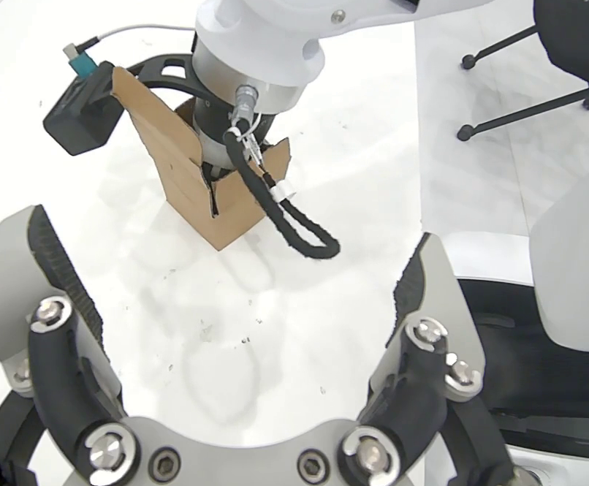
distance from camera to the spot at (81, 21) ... 41.2 centimeters
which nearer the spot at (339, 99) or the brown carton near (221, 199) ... the brown carton near (221, 199)
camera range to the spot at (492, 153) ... 144.0 centimeters
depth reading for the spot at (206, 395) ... 27.9 centimeters
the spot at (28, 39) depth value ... 38.3 centimeters
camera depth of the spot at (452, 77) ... 157.7 centimeters
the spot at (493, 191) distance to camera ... 136.9 centimeters
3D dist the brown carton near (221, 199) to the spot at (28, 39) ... 39.2 centimeters
